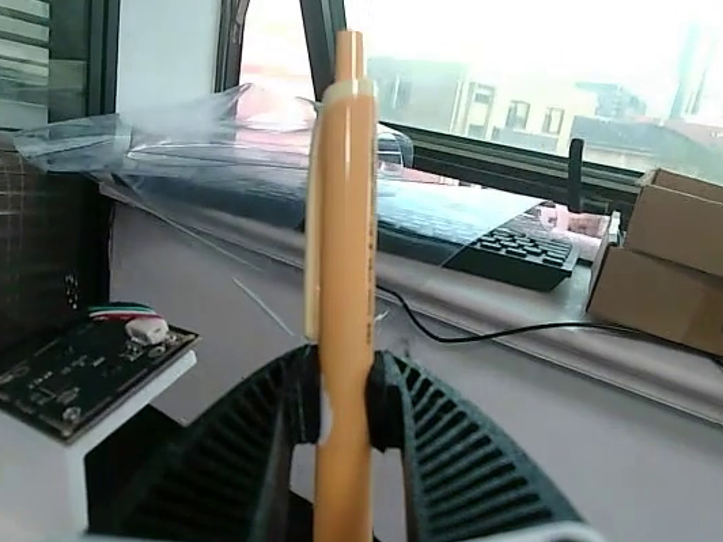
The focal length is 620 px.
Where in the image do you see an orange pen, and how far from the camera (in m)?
(343, 216), 0.129 m

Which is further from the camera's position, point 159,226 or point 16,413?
point 159,226

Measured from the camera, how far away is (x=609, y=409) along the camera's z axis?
1.379ft

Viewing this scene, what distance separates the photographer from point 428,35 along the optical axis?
2.692ft

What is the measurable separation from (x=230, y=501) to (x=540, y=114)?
77.8 centimetres

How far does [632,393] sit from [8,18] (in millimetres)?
587

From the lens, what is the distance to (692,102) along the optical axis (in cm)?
71.0

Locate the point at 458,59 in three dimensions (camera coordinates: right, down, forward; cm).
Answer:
(12.9, -28.1, 81.3)

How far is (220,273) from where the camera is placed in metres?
0.567

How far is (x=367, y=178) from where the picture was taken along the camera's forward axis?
0.130m

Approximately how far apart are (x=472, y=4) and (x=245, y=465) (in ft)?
2.612

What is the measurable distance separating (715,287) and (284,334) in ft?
1.099

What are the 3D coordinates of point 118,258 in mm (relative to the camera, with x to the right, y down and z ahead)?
(-246, -12, 630)

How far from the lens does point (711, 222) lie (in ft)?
1.171

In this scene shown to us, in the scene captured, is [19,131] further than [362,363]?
Yes

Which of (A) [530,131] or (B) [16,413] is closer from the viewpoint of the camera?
(B) [16,413]

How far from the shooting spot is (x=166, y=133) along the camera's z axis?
580mm

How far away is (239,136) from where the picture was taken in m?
0.619
